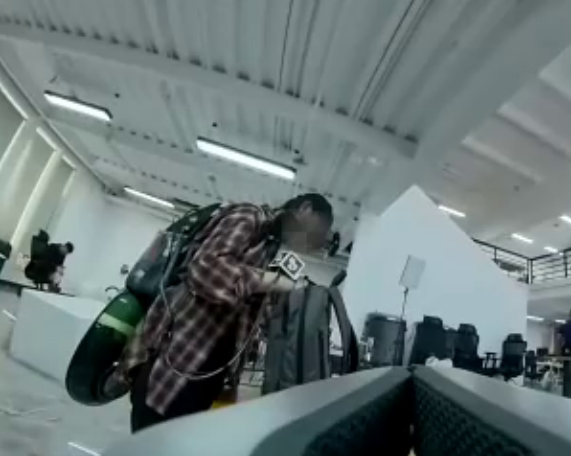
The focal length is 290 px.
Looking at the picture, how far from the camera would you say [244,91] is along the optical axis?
271.7cm

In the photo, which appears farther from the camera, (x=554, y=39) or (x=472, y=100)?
(x=472, y=100)

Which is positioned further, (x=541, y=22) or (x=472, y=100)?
(x=472, y=100)

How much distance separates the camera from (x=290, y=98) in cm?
270.7

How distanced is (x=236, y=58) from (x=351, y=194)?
2477 millimetres

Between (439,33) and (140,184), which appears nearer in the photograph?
(439,33)

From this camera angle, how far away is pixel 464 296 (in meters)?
4.227

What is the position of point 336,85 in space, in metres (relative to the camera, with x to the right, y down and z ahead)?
(0.376, -1.262, 2.430)

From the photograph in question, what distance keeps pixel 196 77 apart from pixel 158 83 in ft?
2.622

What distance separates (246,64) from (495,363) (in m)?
5.684

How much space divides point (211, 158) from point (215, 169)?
276 millimetres

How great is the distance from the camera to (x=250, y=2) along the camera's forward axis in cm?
195.0

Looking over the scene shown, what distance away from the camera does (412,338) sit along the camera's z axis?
3729 mm

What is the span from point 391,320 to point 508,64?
3338 mm

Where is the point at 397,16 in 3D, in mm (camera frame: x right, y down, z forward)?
(626, -1446, 1606)

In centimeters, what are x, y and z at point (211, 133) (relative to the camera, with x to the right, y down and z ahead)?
(-98.9, -119.7, 389.9)

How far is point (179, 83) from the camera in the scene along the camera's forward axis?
279.6cm

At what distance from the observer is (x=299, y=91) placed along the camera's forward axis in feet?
8.714

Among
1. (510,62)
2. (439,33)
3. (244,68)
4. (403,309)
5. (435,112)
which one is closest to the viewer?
(510,62)

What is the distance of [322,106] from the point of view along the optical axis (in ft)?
8.968

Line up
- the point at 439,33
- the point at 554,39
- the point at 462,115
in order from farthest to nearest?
the point at 462,115, the point at 439,33, the point at 554,39

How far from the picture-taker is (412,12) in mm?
1531

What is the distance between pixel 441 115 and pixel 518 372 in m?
4.982
